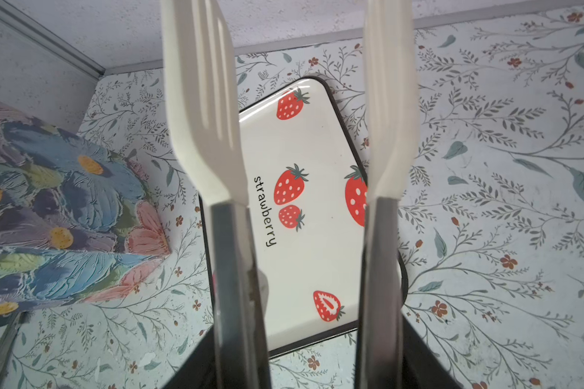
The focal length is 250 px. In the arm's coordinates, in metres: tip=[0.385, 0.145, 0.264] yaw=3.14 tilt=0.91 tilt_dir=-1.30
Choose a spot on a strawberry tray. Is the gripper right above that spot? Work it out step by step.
Strawberry tray: pixel (306, 175)
Spot straight below the gripper: (374, 286)
Offset right in the image ≈ -0.087 m
Offset up in the image ≈ 0.148 m
Image right, in the arm's axes = (cos(yaw), sin(yaw)) = (cos(3.14), sin(3.14)) = (-1.000, 0.002)
Image up, in the arm's axes = (-sin(yaw), cos(yaw)) = (-0.002, -1.000)
Move = offset right · image right + offset up · image up = -0.087 · (-1.000, 0.002) + 0.148 · (-0.002, -1.000) = (0.087, -0.148) m
Target = tip + move = (0.385, 0.145) + (0.087, -0.148) = (0.472, -0.003) m
Length of the move = √(0.087² + (-0.148)²) = 0.172 m
Lined up (within 0.02 m)? 0.172 ≥ 0.02, so no
